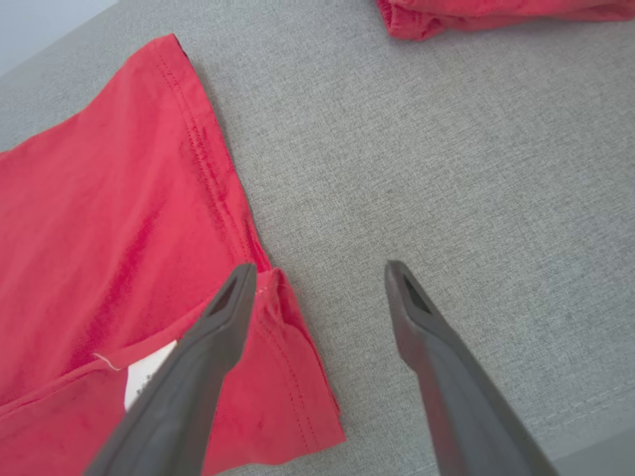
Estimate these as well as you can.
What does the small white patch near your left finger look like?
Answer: It looks like a label on the red fabric.
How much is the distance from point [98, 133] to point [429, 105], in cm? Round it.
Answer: 21
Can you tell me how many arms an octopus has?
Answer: Eight arms
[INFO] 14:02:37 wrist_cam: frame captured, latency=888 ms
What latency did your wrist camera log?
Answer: 888 ms
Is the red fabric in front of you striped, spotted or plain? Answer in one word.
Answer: Plain
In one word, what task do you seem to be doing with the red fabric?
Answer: Folding
